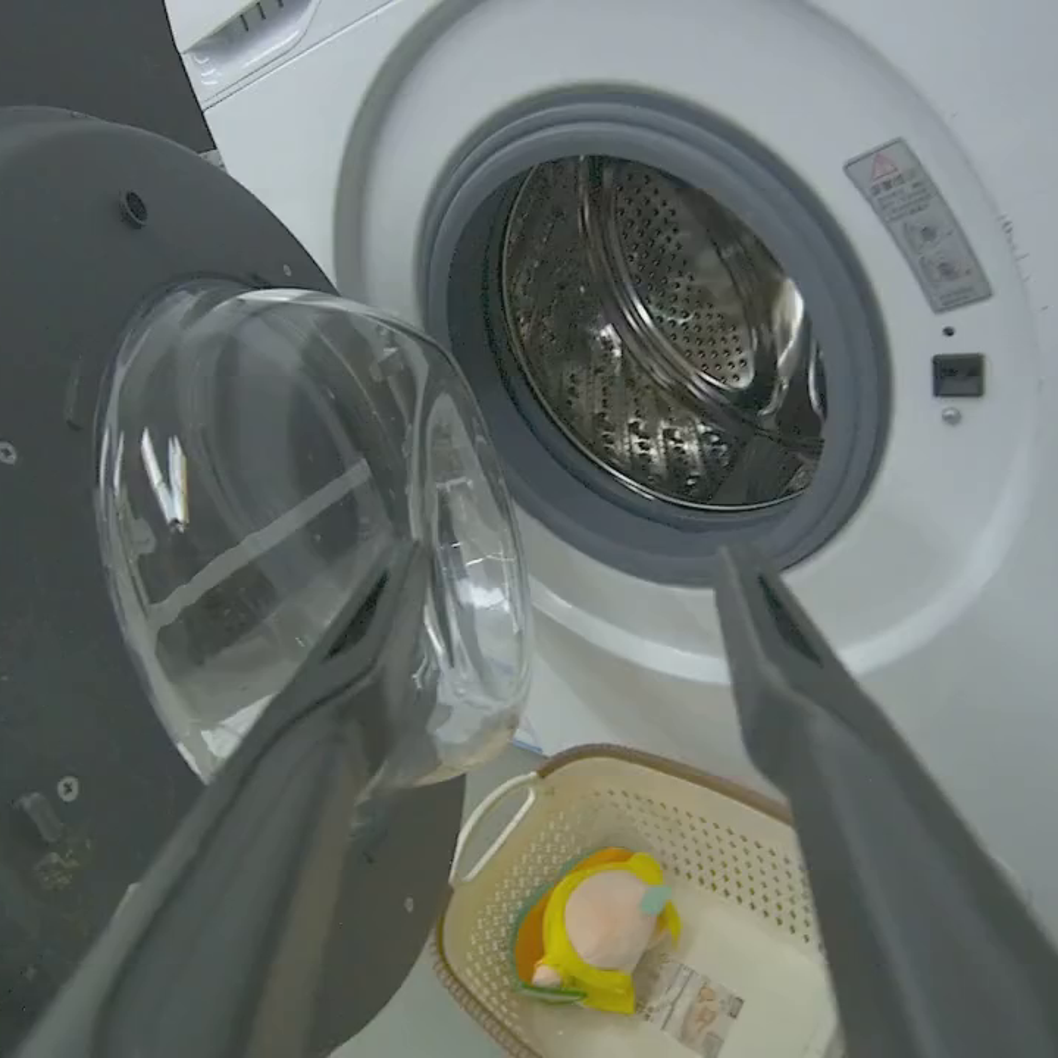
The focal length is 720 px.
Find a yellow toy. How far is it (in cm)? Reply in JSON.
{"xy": [603, 916], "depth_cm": 53.6}
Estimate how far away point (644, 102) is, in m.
0.36
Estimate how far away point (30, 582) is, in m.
0.23
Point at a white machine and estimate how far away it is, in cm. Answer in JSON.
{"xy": [798, 244], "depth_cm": 34.8}
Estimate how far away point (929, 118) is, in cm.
28.3
